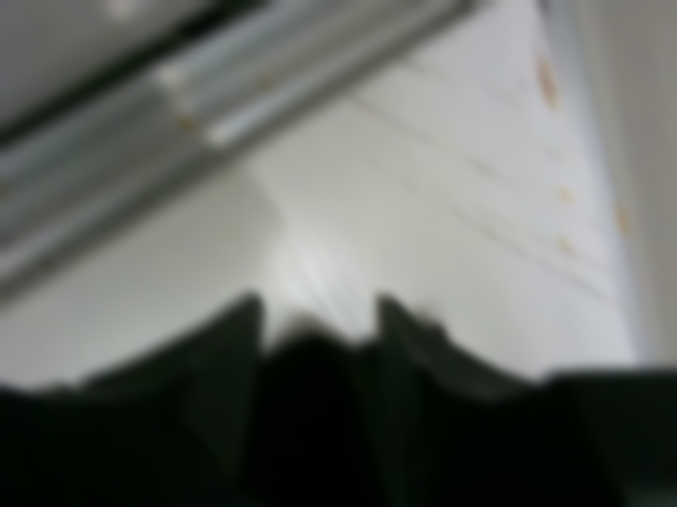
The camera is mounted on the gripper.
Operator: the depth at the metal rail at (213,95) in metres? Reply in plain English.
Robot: Depth: 0.217 m.
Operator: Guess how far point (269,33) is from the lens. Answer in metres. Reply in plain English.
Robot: Maybe 0.217 m.
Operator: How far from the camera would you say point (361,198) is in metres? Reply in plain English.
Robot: It's about 0.223 m away.
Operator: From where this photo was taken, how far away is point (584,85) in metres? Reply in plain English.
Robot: Close to 0.258 m.
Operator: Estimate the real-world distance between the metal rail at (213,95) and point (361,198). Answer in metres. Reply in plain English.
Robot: My estimate is 0.094 m.
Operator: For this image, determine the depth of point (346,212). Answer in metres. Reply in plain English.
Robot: It's roughly 0.222 m from the lens.
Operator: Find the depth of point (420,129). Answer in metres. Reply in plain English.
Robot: I'd say 0.225 m.
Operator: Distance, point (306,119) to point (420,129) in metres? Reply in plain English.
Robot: Close to 0.064 m.
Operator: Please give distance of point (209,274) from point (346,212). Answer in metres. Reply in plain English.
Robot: Somewhere around 0.077 m.
